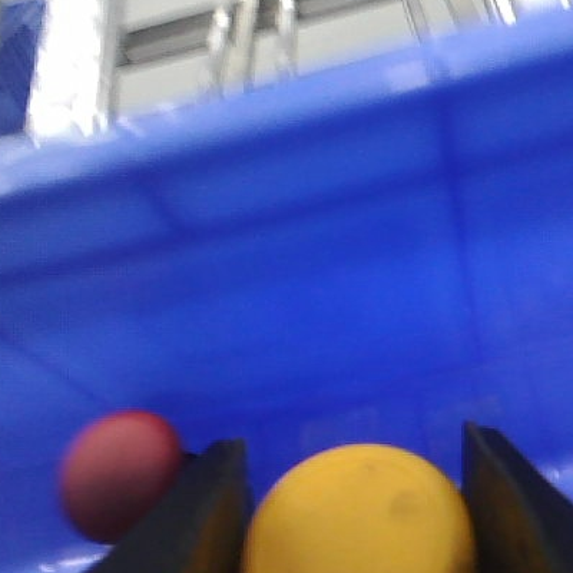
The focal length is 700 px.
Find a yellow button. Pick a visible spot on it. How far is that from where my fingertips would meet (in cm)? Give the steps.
Where the fingertips would meet: pixel (355, 486), depth ≈ 11.7 cm
Yellow button: pixel (360, 547), depth ≈ 9.2 cm
Ahead = object depth - fingertip depth = 9.2 - 11.7 = -2.5 cm
Right of the fingertips ≈ 0.0 cm
Down from the fingertips ≈ 0.1 cm
Distance = √(ahead² + right² + down²) = √((-2.5)² + 0.0² + 0.1²) = 2.5 cm
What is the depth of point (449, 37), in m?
0.153
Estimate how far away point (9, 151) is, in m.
0.166
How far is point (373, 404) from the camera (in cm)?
28.8
